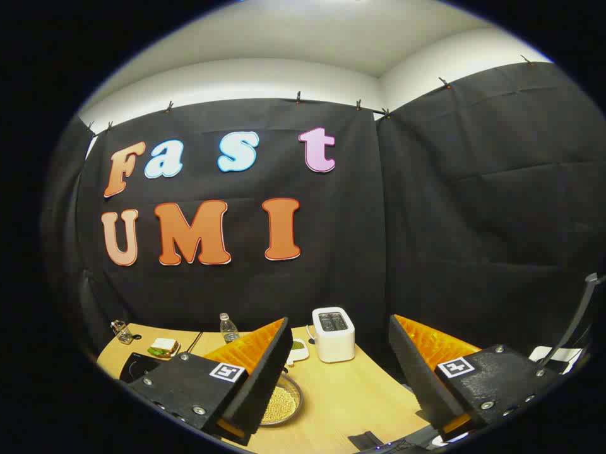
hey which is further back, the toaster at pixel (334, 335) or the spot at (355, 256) spot at (355, 256)
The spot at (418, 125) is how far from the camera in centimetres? 70.6
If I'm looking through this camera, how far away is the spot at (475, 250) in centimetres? 48.2
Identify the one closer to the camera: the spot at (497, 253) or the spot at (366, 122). spot at (497, 253)
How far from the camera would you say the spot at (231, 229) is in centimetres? 81.9
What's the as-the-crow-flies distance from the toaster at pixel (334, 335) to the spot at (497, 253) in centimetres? 57.6
